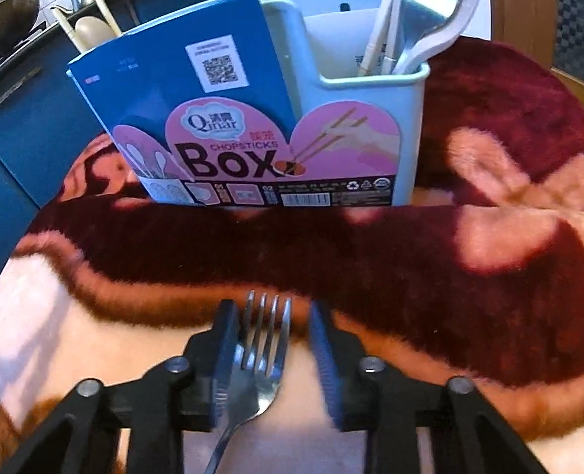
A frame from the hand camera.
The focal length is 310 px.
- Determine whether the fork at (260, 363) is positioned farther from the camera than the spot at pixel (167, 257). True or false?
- false
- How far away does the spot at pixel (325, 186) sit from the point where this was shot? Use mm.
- 152 millimeters
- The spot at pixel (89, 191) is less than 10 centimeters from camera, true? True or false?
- false
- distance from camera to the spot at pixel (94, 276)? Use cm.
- 17 centimeters
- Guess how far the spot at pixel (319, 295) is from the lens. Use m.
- 0.13 meters
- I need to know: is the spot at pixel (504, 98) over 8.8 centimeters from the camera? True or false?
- true
